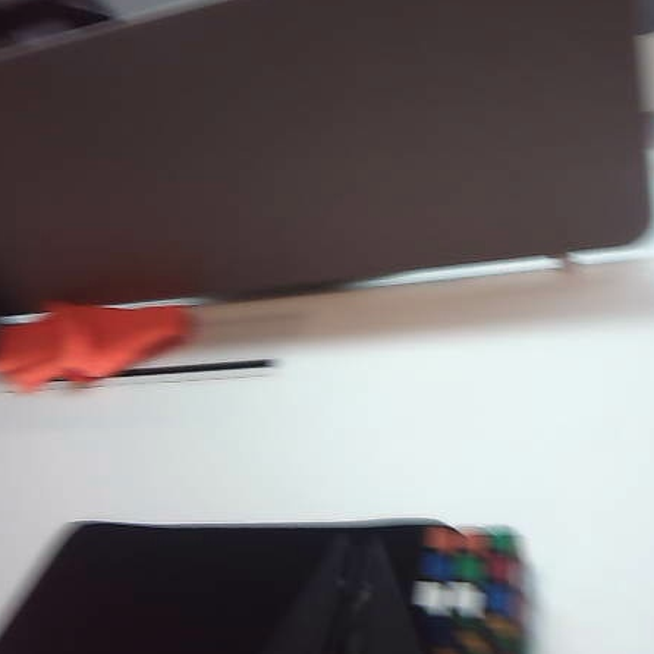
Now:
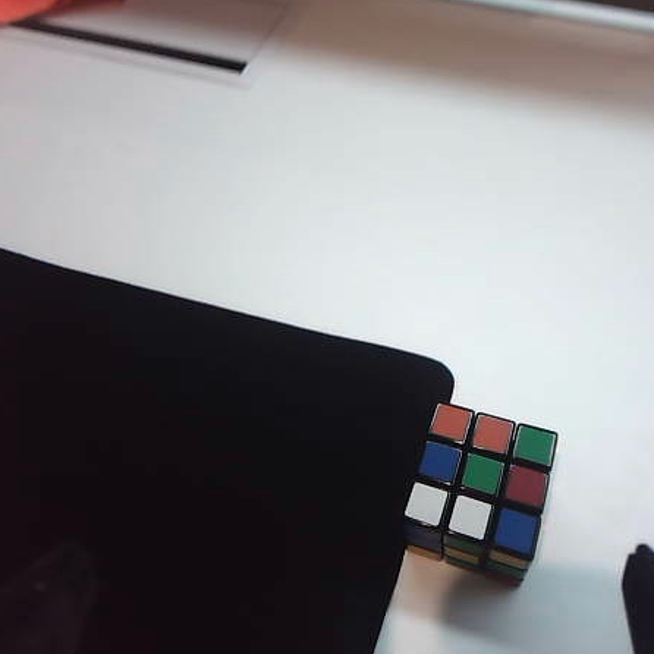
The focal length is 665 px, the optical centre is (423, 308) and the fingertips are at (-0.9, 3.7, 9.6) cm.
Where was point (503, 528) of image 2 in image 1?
[495, 602]
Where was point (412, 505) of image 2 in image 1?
[426, 600]
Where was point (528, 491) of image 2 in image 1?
[505, 573]
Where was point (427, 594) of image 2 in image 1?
out of view
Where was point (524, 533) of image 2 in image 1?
[507, 600]
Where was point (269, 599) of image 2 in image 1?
out of view
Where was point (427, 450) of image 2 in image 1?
[422, 558]
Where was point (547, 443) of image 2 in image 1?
[509, 537]
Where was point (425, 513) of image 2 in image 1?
[437, 604]
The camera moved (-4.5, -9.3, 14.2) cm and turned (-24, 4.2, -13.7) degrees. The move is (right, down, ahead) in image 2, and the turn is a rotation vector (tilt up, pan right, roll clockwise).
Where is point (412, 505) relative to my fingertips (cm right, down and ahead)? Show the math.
Match in image 1: (426, 600)
Lens distortion: small
With the camera's turn undone = (426, 600) rotated by (24, -4.2, 13.7) degrees = (347, 295)
Parallax in y = 295 - 505 = -210 px
Pixels from centre = 295 - 308 = -13 px
Depth = (focal length * move down - pixels from centre * move ahead) / parallax = (665 * (-9.3) - (-13) * 14.2) / (-210) = (-6184.5 - (-184.6)) / (-210) = -5999.9 / (-210) = 28.6 cm
Right of the camera = (x - centre x) * depth / focal length = (412 - 423) * 28.6 / 665 = -0.5 cm
Down from the camera = (y - centre y) * depth / focal length = (505 - 308) * 28.6 / 665 = 8.5 cm
Offset = (right, down, depth) - fingertips = (-0.5, 8.5, 28.6) - (-0.9, 3.7, 9.6) = (0.4, 4.8, 19.0) cm
Between the fingers? no
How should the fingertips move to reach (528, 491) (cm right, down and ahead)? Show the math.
Match in image 1: (505, 573)
Lens distortion: small
With the camera's turn undone = (505, 573) rotated by (24, -4.2, 13.7) degrees = (423, 289)
Parallax in y = 289 - 491 = -202 px
Pixels from centre = 289 - 308 = -19 px
Depth = (focal length * move down - pixels from centre * move ahead) / parallax = (665 * (-9.3) - (-19) * 14.2) / (-202) = (-6184.5 - (-269.8)) / (-202) = -5914.7 / (-202) = 29.3 cm
Right of the camera = (x - centre x) * depth / focal length = (528 - 423) * 29.3 / 665 = 4.6 cm
Down from the camera = (y - centre y) * depth / focal length = (491 - 308) * 29.3 / 665 = 8.1 cm
Offset = (right, down, depth) - fingertips = (4.6, 8.1, 29.3) - (-0.9, 3.7, 9.6) = (5.5, 4.4, 19.7) cm
Between the fingers? no
